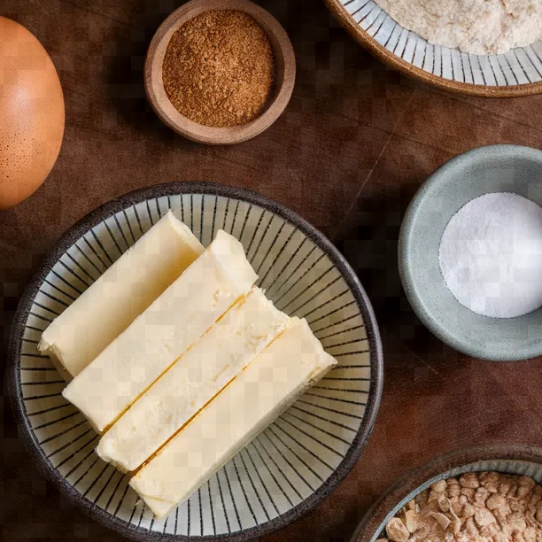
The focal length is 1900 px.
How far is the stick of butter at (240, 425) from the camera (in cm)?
54.9
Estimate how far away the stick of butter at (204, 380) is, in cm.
54.9
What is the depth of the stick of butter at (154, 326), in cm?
54.9
